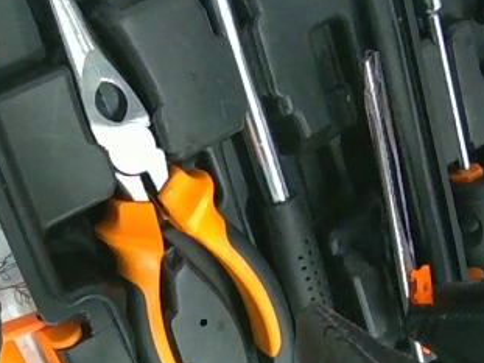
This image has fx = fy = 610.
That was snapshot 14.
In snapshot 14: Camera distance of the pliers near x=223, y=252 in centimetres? 19.9 cm
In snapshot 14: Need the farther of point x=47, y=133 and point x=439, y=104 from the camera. point x=439, y=104
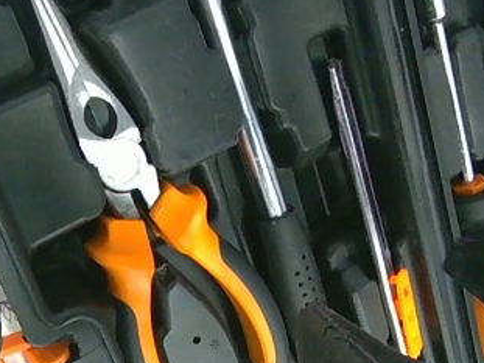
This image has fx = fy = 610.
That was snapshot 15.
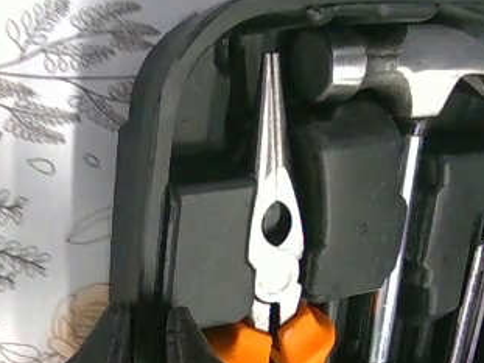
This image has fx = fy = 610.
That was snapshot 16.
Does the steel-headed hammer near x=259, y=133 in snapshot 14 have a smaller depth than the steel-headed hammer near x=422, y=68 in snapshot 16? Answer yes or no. no
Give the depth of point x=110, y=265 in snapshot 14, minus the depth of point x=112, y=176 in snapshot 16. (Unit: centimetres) 2.4 cm
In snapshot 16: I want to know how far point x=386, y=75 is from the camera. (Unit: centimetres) 16.3 cm
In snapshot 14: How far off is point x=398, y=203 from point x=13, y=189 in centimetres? 14.2 cm
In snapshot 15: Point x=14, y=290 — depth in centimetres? 15.1 cm
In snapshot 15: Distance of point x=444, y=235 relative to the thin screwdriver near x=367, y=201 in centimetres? 4.1 cm
